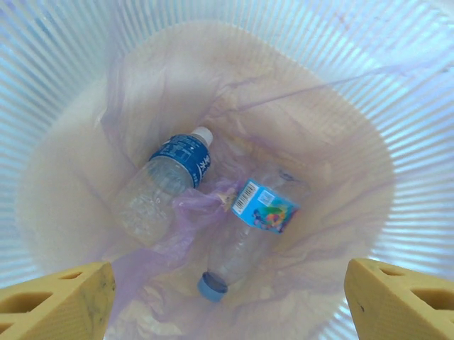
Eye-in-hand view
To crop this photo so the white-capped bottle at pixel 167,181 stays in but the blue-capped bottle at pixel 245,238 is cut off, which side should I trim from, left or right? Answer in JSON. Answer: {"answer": "right"}
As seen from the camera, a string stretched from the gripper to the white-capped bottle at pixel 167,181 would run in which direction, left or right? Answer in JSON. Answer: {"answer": "left"}
